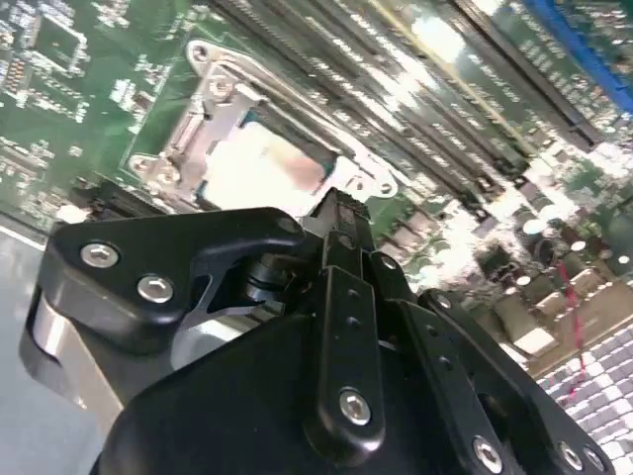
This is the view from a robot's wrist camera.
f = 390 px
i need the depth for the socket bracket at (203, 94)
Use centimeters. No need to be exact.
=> About 15 cm from the camera.
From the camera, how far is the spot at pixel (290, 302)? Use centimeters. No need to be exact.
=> Depth: 12 cm.
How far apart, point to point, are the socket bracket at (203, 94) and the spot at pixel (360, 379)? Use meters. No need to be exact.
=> Best guess: 0.13 m.
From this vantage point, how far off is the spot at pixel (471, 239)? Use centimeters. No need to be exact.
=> The spot at pixel (471, 239) sits about 20 cm away.
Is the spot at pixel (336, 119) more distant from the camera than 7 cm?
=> Yes
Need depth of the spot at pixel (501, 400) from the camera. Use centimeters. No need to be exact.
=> Around 10 cm.
